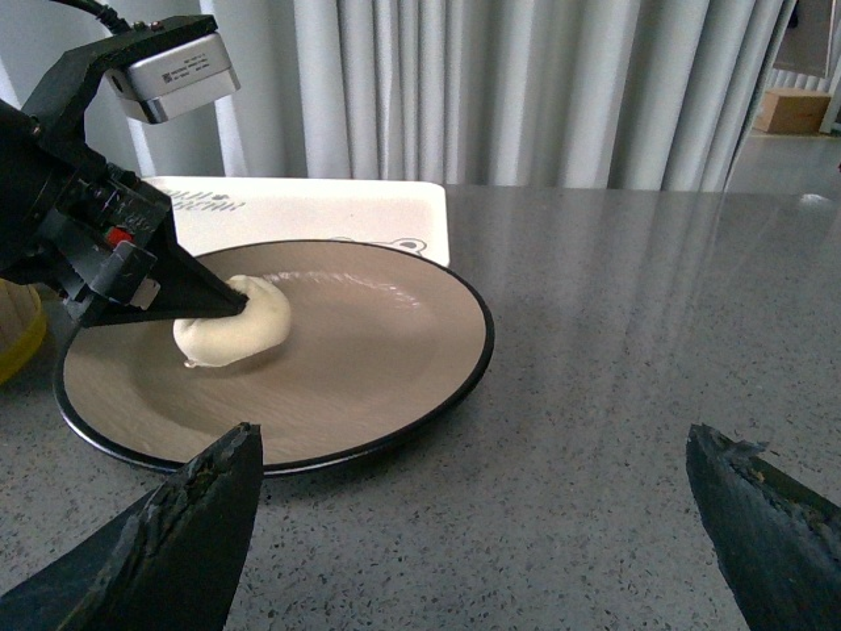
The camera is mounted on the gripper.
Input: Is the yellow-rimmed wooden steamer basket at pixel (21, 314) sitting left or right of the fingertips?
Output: That's left.
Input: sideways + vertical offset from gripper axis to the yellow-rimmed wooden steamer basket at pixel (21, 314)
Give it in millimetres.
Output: Move the gripper 263 millimetres left and 92 millimetres down.
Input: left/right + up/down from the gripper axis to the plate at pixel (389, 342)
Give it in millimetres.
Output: To line the gripper up with the plate at pixel (389, 342) in its own frame, it should move 28 millimetres left and 101 millimetres down.
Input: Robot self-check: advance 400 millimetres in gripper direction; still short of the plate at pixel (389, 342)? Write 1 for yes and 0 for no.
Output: 0
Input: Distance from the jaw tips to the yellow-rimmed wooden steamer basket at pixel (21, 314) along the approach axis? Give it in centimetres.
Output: 21.2 centimetres.
